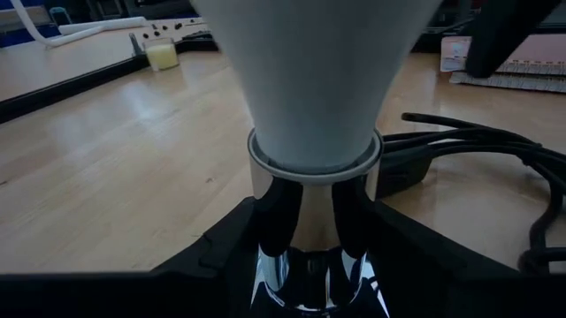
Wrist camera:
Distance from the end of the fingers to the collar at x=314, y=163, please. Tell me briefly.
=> 0.039 m, roughly.
